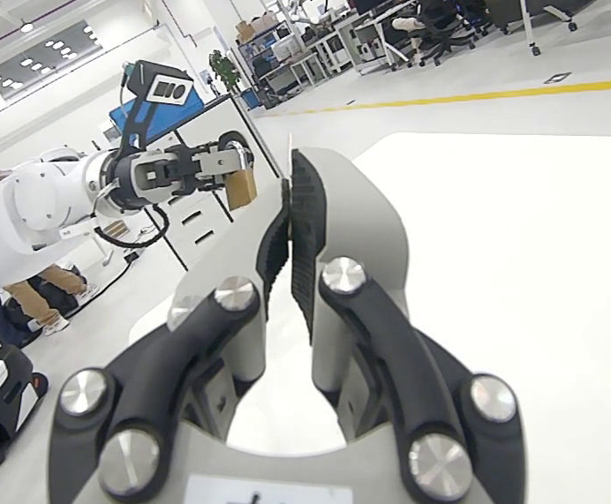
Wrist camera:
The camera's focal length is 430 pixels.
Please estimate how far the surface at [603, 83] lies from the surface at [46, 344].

4.37 metres.

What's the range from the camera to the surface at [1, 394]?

2.45 metres.

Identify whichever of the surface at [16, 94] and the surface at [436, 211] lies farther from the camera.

The surface at [16, 94].

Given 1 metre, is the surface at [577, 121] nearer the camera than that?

No.

